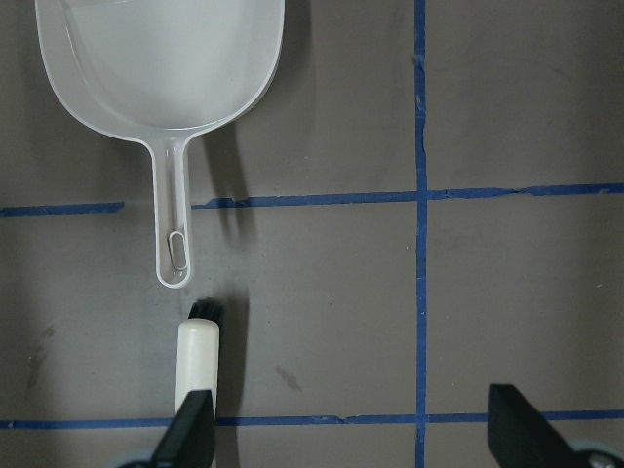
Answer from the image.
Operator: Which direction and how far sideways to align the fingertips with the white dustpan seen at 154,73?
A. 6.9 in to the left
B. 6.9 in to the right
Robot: A
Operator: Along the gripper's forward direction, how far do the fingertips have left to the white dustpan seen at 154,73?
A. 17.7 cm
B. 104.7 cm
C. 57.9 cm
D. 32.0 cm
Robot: D
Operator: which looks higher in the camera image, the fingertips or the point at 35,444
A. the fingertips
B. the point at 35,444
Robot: A
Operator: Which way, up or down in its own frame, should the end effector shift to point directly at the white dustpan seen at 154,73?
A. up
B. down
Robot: A
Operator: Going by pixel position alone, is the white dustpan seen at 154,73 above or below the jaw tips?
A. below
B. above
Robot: B
